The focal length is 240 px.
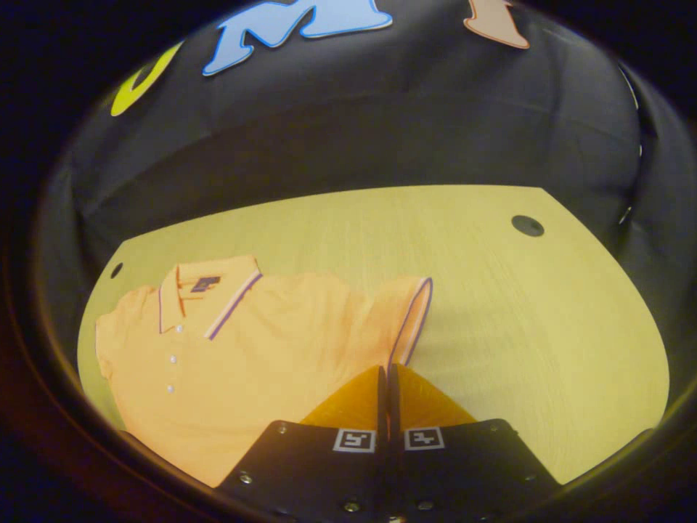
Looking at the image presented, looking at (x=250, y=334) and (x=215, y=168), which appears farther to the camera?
(x=215, y=168)

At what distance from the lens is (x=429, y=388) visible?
10.0 cm

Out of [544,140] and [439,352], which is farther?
[544,140]

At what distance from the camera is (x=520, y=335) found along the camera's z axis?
159 millimetres

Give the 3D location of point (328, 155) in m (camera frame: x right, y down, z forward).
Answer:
(-0.043, -0.215, 0.380)

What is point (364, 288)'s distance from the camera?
0.800 ft

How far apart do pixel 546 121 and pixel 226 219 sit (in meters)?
0.692

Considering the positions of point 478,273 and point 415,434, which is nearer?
point 415,434

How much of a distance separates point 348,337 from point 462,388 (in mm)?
111

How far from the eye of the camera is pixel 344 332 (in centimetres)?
20.4

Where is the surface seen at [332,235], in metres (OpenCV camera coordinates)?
(-0.024, -0.041, 0.329)

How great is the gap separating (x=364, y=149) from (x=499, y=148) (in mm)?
258

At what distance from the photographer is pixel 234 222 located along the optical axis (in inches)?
16.47

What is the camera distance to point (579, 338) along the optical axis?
0.428ft

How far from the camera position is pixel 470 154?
347mm

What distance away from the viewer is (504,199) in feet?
1.117

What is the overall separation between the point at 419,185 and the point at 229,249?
0.367m
